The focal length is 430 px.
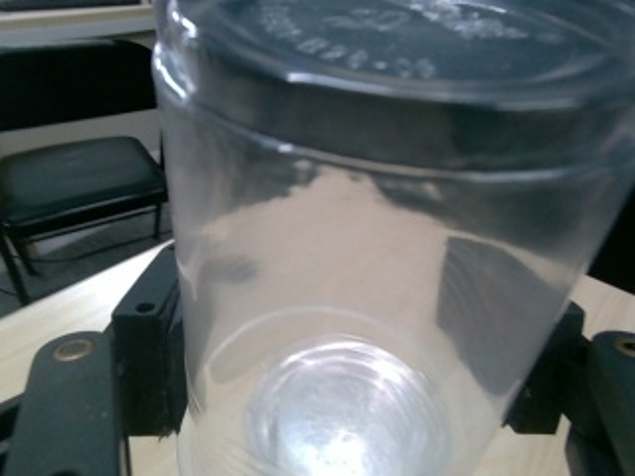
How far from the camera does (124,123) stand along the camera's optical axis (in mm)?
1366

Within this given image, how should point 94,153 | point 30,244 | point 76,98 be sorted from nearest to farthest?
point 76,98
point 94,153
point 30,244

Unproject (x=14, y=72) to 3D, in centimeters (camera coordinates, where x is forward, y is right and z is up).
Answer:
(74.6, -55.5, 30.4)

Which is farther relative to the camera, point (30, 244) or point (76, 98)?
point (30, 244)

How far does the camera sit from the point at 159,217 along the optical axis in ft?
4.358

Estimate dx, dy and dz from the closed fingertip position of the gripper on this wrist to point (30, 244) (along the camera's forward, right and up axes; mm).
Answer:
(1258, -964, -16)

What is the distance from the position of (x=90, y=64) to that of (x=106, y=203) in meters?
0.313

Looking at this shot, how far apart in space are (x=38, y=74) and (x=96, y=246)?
780mm

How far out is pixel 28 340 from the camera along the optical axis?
1.101ft

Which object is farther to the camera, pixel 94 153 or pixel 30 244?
pixel 30 244

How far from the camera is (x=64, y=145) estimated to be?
45.56 inches

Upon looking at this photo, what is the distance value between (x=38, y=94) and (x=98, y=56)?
0.451 ft

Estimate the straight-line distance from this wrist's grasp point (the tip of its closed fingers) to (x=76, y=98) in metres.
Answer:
0.932

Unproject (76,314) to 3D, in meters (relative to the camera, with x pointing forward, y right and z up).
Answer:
(0.362, -0.211, -0.067)

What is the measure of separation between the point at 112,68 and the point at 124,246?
0.760m

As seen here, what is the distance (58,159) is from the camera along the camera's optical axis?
1.091 metres

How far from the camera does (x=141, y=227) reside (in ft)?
5.061

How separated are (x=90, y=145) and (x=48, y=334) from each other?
988 millimetres

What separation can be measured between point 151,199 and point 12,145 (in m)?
0.514

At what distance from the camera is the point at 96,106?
2.885ft

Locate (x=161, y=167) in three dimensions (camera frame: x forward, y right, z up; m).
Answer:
(1.109, -0.412, 0.186)

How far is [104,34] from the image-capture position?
1266mm

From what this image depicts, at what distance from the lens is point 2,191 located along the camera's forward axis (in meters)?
0.956

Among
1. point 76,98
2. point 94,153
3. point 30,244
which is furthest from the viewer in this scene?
point 30,244
